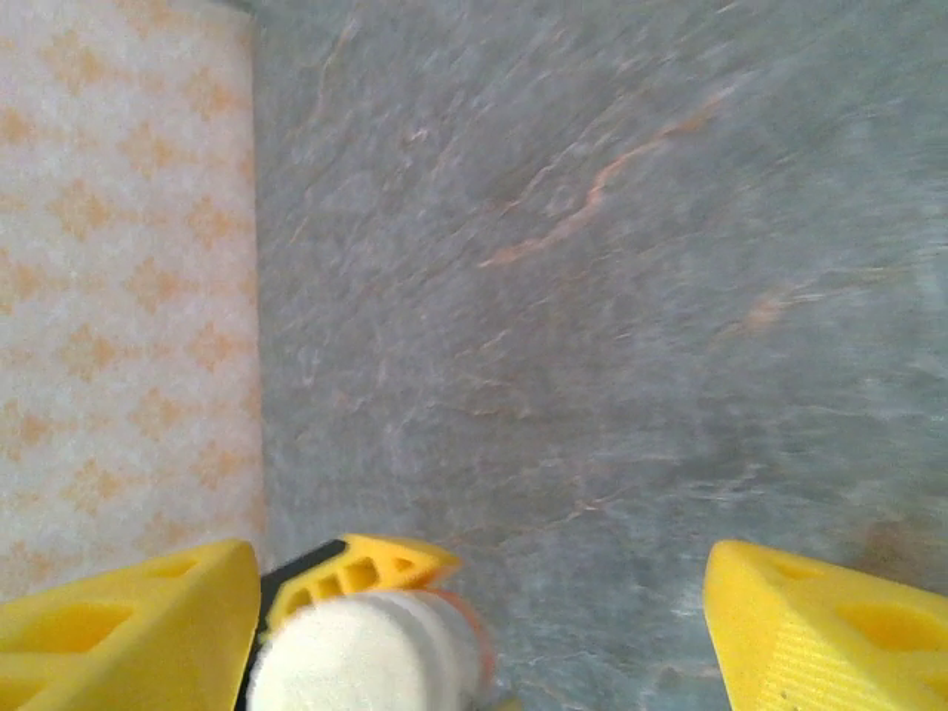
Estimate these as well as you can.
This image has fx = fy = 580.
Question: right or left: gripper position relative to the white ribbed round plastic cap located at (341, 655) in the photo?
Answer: right

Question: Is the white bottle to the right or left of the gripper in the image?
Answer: left

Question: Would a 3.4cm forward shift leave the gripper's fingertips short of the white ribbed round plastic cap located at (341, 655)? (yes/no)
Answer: no

